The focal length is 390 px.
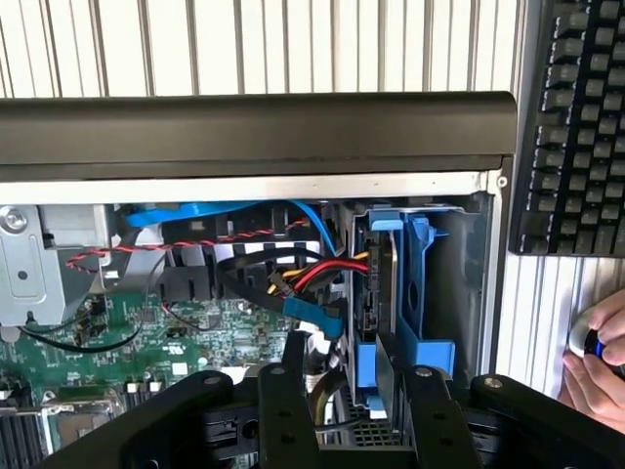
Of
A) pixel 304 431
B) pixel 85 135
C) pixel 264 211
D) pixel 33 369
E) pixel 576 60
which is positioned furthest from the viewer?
pixel 33 369

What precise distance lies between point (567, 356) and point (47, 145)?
18.58 inches

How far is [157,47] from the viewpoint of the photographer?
32.5 cm

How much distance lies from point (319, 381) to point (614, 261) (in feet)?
1.041

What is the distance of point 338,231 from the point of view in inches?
10.24

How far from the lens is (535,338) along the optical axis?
0.393 meters

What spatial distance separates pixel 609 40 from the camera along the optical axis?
0.296m

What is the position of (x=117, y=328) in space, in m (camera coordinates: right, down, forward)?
(-0.179, 0.083, 0.350)

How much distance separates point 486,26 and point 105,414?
0.495 meters

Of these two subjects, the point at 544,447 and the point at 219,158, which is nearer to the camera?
the point at 544,447

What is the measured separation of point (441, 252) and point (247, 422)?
0.189 m

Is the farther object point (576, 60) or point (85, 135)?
point (576, 60)

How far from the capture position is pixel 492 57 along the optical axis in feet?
1.090

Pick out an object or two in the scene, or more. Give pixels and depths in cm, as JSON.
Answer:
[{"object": "blue-framed disk", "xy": [392, 293], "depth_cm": 21.2}]

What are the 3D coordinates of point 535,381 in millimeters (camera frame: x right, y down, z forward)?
(237, 151, 403)

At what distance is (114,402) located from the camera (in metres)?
0.361

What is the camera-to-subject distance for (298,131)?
0.175 m

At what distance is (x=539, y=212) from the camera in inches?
13.12
